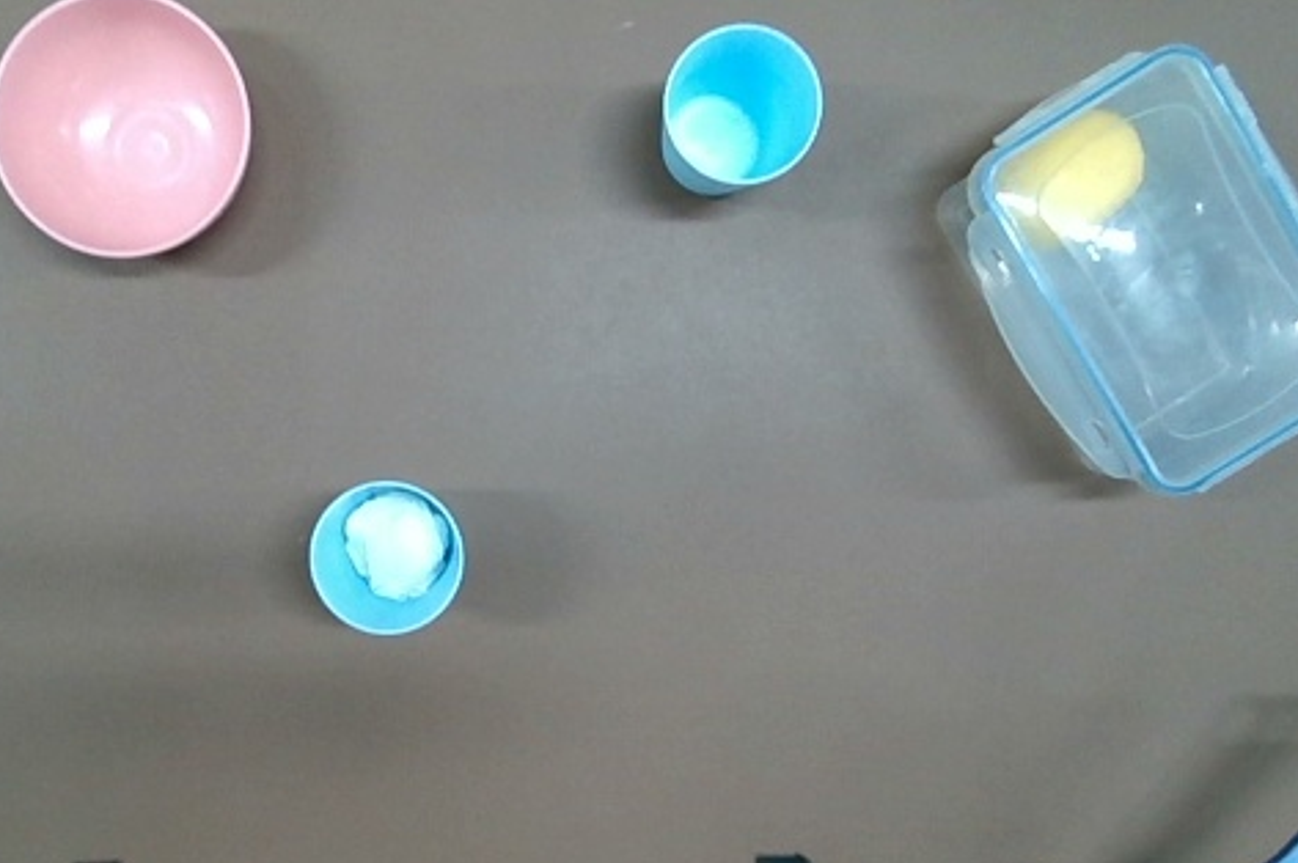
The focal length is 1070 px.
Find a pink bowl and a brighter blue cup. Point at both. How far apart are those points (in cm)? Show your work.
Pink bowl: pixel (119, 116), depth ~ 56.9 cm
Brighter blue cup: pixel (743, 89), depth ~ 56.5 cm
Offset across the image ~ 33.5 cm
Depth offset = 56.9 - 56.5 = 0.4 cm
Distance = sqrt(offset across the image**2 + depth offset**2) = sqrt(33.5**2 + 0.4**2) = 33.5 cm
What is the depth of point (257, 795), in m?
0.618
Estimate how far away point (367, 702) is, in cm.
61.4
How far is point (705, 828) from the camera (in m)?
0.621
